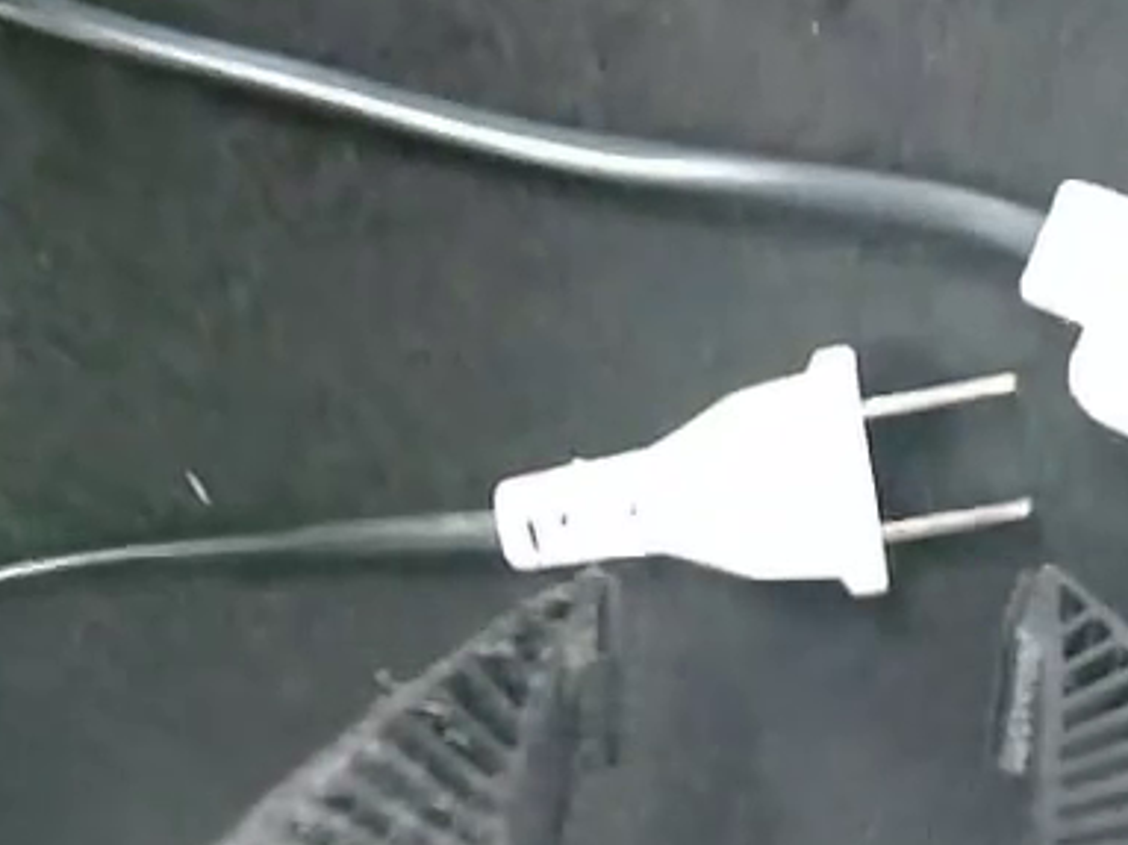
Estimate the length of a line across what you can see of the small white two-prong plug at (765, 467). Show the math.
True size ≈ 2.0 cm
Opposite edges: (756, 579), (772, 382)
Apparent size = √((772 − 756)² + (579 − 382)²) = 198 px
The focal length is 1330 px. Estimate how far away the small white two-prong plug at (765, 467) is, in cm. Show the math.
Distance = focal length × true size ÷ apparent size = 1330 × 2.0 ÷ 198 = 13.4 cm
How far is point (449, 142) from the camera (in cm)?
14.0
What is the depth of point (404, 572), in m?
0.148
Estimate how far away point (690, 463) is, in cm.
13.8
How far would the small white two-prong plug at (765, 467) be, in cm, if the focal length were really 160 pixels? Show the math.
Distance = focal length × true size ÷ apparent size = 160 × 2.0 ÷ 198 = 1.6 cm
